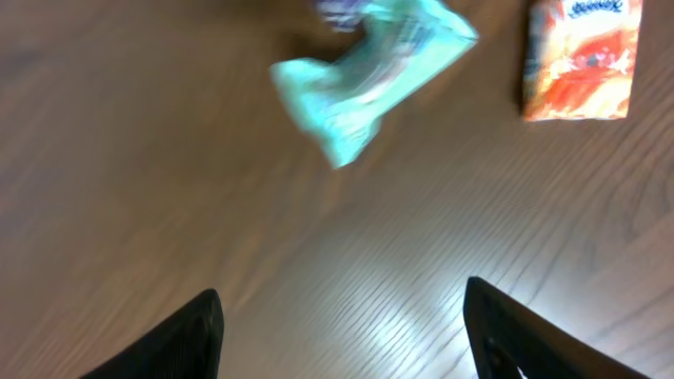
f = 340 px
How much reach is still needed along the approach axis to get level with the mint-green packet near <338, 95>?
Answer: 13.8 centimeters.
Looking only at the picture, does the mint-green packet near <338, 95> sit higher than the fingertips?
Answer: Yes.
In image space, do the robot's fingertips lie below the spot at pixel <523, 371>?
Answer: No.
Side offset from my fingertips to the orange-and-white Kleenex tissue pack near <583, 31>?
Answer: Right by 14.5 centimeters.
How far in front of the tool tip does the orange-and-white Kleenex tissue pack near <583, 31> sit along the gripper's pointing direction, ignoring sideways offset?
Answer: 14.7 centimeters.
